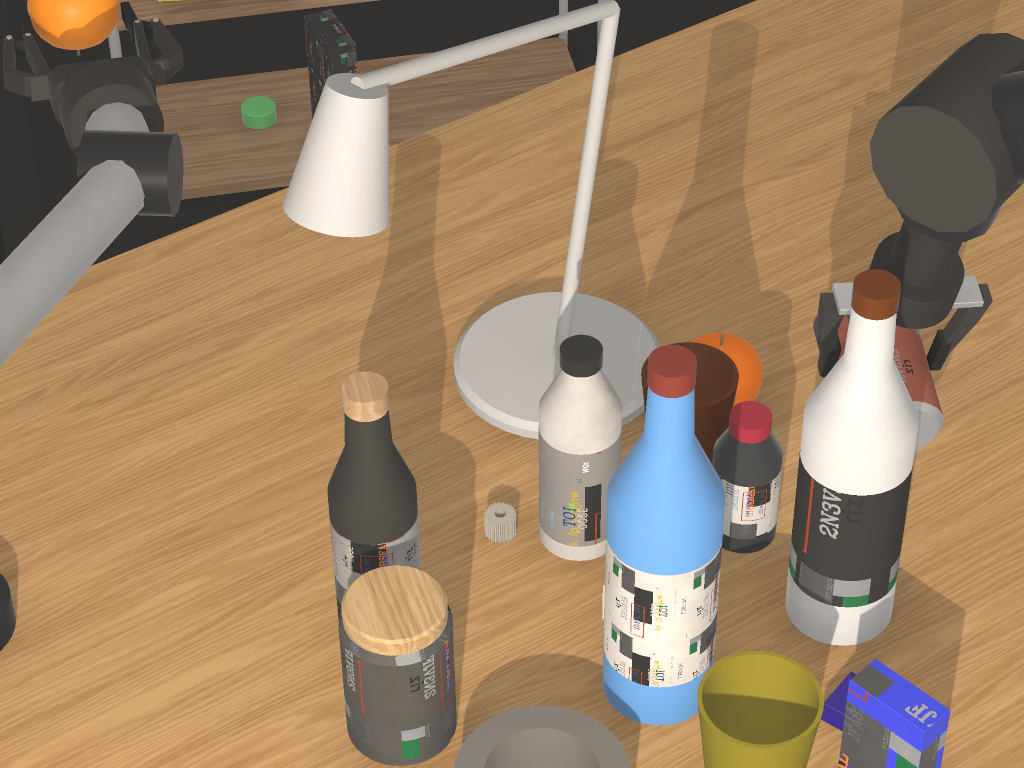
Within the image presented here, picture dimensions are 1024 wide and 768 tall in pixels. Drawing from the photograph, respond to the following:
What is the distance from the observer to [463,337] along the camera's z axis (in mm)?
1933

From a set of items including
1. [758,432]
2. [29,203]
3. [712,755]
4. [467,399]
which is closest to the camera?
[712,755]

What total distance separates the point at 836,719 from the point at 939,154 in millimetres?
398

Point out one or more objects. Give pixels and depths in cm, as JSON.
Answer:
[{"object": "jar", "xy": [398, 665], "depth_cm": 156.3}, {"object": "bottle", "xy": [853, 479], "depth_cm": 160.3}]

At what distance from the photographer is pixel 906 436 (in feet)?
5.23

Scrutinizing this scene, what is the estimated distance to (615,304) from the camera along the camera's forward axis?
6.428ft

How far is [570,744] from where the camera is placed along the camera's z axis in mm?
1604

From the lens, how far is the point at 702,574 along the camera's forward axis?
1572mm

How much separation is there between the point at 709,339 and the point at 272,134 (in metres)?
1.66

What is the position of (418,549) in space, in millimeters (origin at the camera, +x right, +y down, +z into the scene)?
(-64, 114, 1672)

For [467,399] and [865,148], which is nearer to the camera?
[467,399]

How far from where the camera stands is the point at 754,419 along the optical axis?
171.7 centimetres

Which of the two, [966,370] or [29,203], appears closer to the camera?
[966,370]

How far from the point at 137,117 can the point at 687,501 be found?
55.4cm

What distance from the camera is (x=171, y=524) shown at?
180.8 cm

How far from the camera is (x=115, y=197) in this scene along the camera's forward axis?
1.73 m

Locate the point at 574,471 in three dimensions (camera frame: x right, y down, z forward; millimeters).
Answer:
(44, 62, 1715)

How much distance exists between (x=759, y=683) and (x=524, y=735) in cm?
15.8
